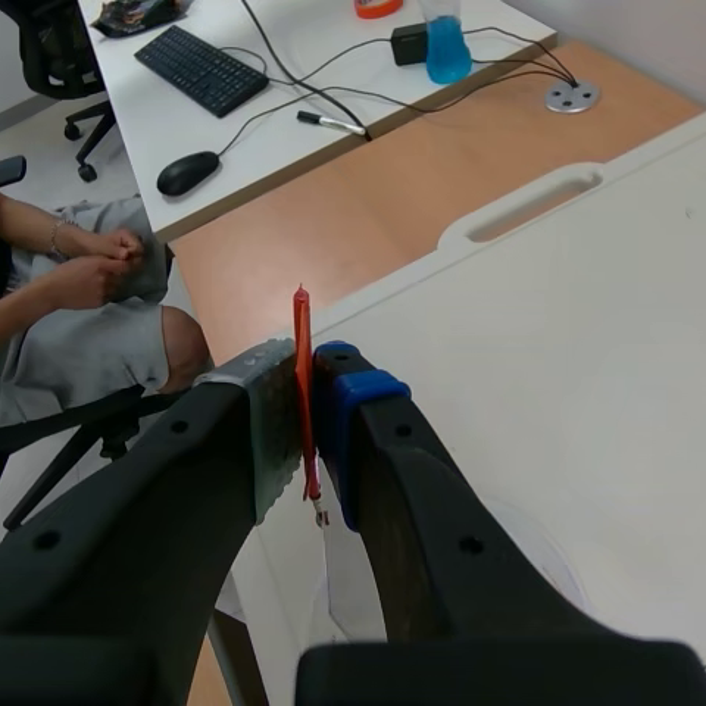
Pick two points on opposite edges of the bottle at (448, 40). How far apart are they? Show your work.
Actual span: about 5.2 cm
Edges: (429, 42), (464, 39)
Span in pixels = sqrt((464 - 429)^2 + (42 - 39)^2) = 35 px
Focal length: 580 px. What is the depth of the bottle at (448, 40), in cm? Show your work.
Depth = focal length * actual span / span in pixels = 580 * 5.2 / 35 = 86.2 cm
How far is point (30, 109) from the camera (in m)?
2.771
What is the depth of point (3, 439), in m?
1.036
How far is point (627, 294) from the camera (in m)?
0.342
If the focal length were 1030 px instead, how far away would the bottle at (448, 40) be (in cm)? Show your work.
Depth = focal length * actual span / span in pixels = 1030 * 5.2 / 35 = 153.0 cm
